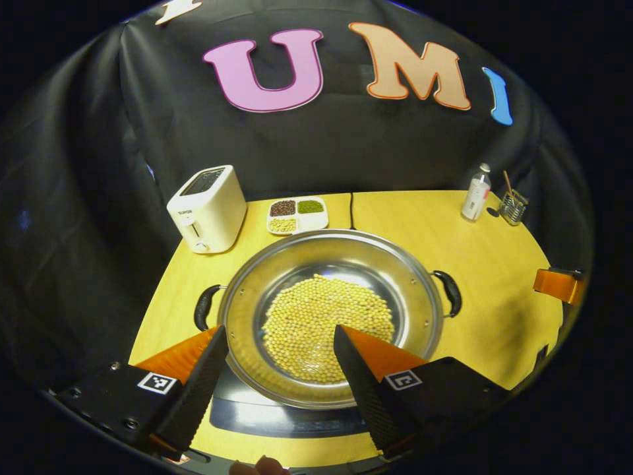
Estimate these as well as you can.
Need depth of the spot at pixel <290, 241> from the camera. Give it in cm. Depth: 31.2 cm.
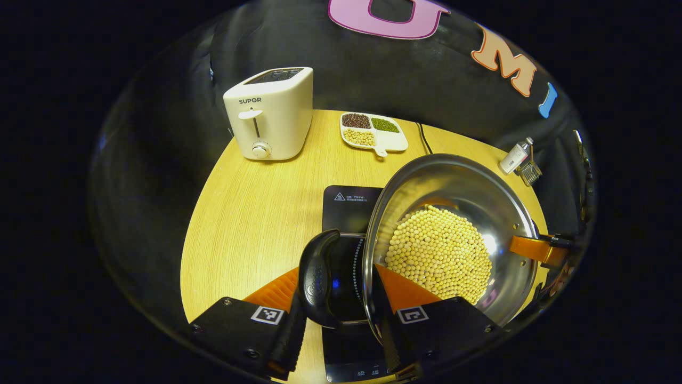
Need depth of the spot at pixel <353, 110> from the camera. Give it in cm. Depth: 43.4 cm.
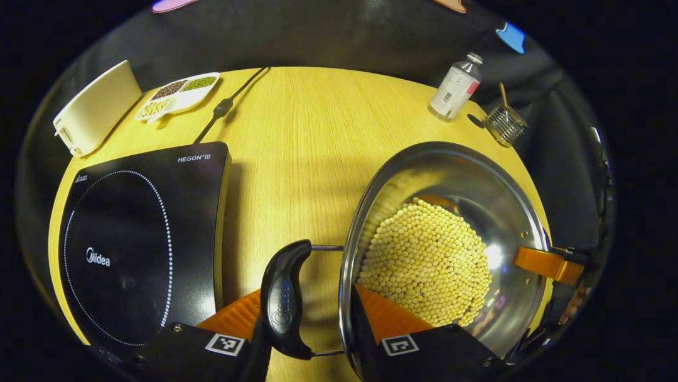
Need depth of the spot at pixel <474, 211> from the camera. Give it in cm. Depth: 20.9 cm.
